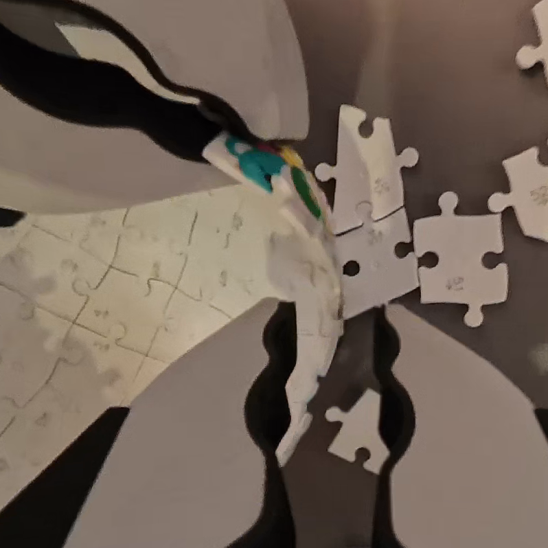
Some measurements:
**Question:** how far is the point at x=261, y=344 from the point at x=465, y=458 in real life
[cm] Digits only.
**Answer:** 4.6

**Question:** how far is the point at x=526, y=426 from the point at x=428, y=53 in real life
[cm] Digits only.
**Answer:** 13.2

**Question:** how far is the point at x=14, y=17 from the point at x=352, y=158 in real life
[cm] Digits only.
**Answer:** 10.1

